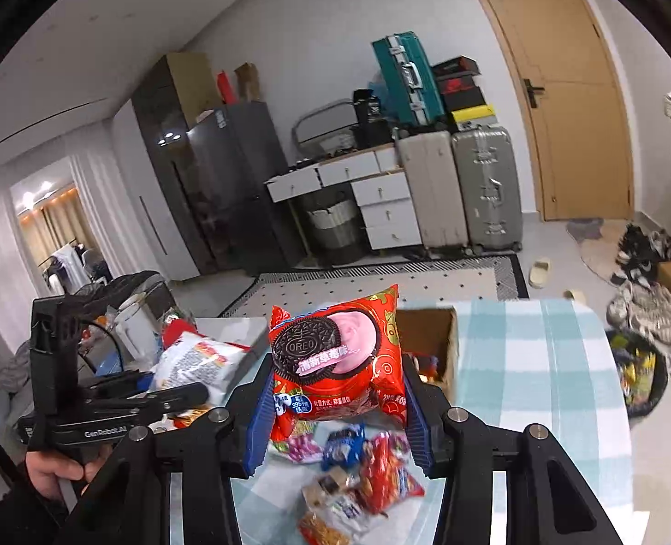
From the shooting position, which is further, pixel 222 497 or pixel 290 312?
pixel 290 312

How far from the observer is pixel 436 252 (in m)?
1.871

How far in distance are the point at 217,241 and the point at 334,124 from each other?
169.7 centimetres

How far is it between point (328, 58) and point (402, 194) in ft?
4.532

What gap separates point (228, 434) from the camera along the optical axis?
6.8 cm

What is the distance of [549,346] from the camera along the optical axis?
0.386 metres

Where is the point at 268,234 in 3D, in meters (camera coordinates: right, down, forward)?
(-0.577, -0.329, 2.400)

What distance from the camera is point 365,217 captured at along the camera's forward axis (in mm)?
1986

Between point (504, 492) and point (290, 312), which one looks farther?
point (290, 312)

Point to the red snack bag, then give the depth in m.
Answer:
(338, 365), 0.098 m

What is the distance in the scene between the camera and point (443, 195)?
1.654 meters

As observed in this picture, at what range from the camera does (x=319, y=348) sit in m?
0.102

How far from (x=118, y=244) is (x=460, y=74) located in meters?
4.006

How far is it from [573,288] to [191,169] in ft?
10.740

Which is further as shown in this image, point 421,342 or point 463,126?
point 463,126

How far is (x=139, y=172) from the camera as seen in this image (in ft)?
9.066

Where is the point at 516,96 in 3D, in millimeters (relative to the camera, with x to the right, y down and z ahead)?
(1357, -1366, 1504)

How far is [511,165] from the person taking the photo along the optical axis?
4.515 ft
